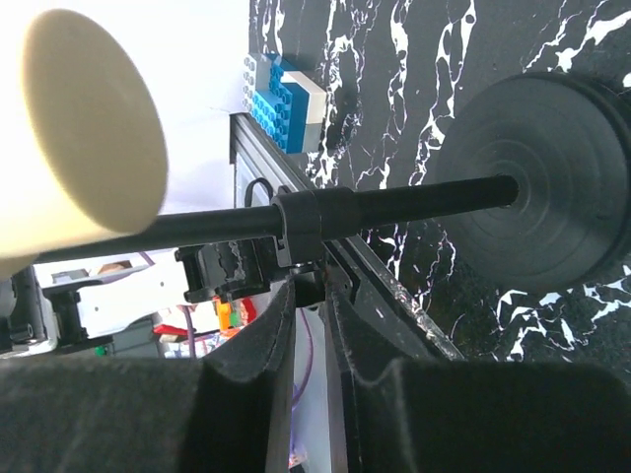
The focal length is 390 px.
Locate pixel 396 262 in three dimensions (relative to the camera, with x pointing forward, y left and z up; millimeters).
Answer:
(332, -69, -19)

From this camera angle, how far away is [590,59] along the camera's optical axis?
0.567 feet

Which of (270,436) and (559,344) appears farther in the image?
(559,344)

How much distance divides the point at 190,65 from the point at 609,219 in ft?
1.868

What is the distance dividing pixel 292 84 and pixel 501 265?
0.272 meters

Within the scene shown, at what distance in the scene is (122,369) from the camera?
34 mm

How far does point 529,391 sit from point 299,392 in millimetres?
632

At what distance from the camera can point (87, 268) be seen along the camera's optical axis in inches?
26.77

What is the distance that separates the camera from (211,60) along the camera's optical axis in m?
0.579

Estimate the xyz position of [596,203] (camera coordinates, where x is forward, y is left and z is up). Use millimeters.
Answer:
(173, -127, 17)

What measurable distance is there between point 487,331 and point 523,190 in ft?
0.342

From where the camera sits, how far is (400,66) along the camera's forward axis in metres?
0.282

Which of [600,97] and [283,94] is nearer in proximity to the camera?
[600,97]

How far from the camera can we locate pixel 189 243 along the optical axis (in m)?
0.136

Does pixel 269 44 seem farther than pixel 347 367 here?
Yes

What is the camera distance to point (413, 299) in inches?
12.63

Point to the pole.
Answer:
(414,197)

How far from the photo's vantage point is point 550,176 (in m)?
0.186
